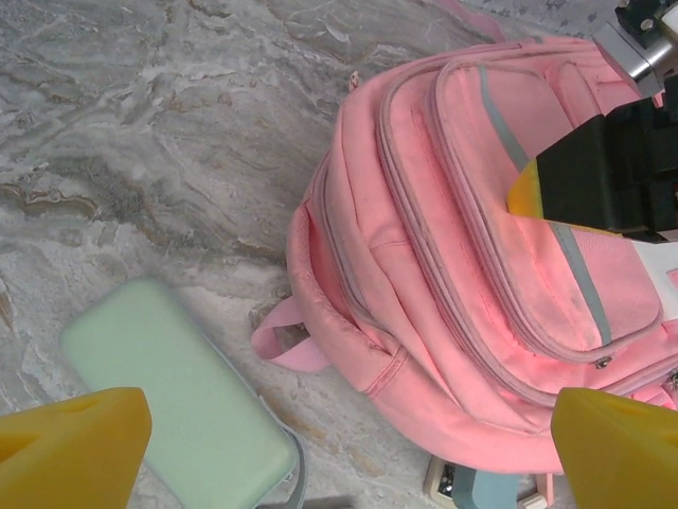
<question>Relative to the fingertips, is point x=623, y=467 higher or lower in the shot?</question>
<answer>lower</answer>
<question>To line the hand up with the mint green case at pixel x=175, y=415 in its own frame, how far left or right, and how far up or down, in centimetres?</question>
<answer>left by 10.9, down by 13.2</answer>
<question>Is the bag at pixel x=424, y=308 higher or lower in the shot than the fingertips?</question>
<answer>higher</answer>
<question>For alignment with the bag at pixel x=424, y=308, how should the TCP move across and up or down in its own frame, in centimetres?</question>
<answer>right by 4.5, down by 6.4</answer>
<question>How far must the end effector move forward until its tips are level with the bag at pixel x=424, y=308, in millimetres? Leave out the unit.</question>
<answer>142</answer>
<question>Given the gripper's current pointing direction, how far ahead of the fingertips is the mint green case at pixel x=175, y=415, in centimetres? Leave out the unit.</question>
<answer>12.2</answer>
